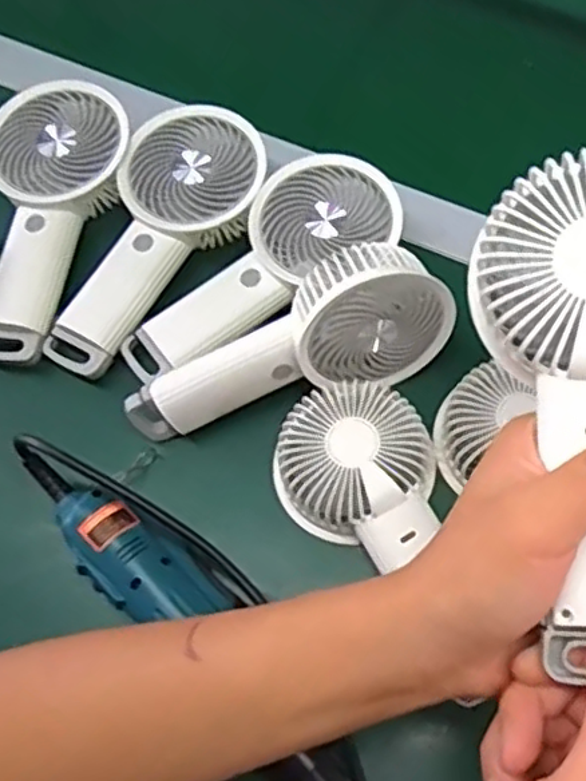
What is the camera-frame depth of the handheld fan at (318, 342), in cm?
44.0
